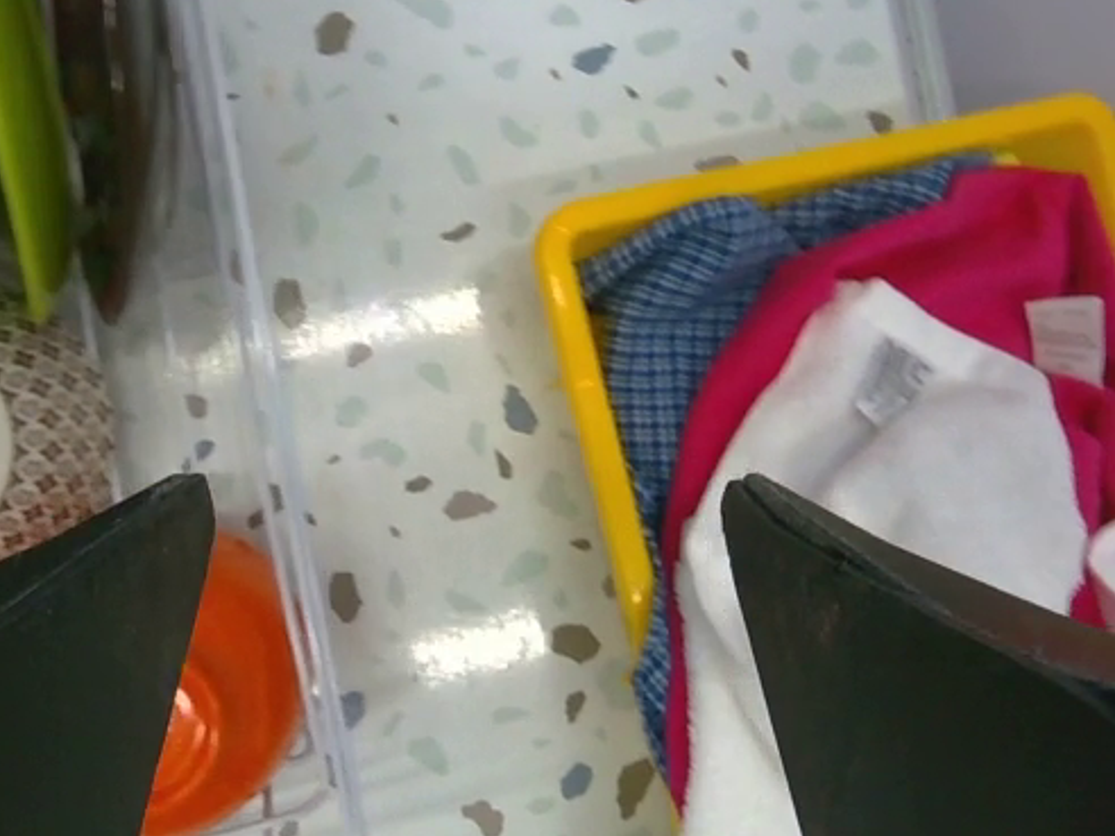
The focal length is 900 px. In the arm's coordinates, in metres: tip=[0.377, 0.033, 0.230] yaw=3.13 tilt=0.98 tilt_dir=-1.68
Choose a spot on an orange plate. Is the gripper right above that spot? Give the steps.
Orange plate: pixel (234, 714)
Where the gripper would land: (391, 482)
Gap right in the image ≈ -0.052 m
Gap up in the image ≈ -0.073 m
Image right, in the arm's axes = (cos(yaw), sin(yaw)) = (cos(3.13), sin(3.13)) = (-1.000, 0.012)
Image up, in the arm's axes = (-sin(yaw), cos(yaw)) = (-0.012, -1.000)
Move = gap right × image right + gap up × image up = -0.052 × (-1.000, 0.012) + (-0.073) × (-0.012, -1.000) = (0.053, 0.072) m
New position = tip + move = (0.377, 0.033) + (0.053, 0.072) = (0.430, 0.105) m
Distance to move = √(0.053² + 0.072²) = 0.089 m
Lined up (within 0.02 m)? 0.089 ≥ 0.02, so no
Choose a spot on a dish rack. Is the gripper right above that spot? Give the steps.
Dish rack: pixel (189, 361)
Where the gripper would land: (391, 482)
Gap right in the image ≈ -0.081 m
Gap up in the image ≈ 0.047 m
Image right, in the arm's axes = (cos(yaw), sin(yaw)) = (cos(3.13), sin(3.13)) = (-1.000, 0.012)
Image up, in the arm's axes = (-sin(yaw), cos(yaw)) = (-0.012, -1.000)
Move = gap right × image right + gap up × image up = -0.081 × (-1.000, 0.012) + 0.047 × (-0.012, -1.000) = (0.080, -0.048) m
New position = tip + move = (0.377, 0.033) + (0.080, -0.048) = (0.457, -0.015) m
Distance to move = √(0.080² + (-0.048)²) = 0.093 m
Lined up (within 0.02 m)? 0.093 ≥ 0.02, so no
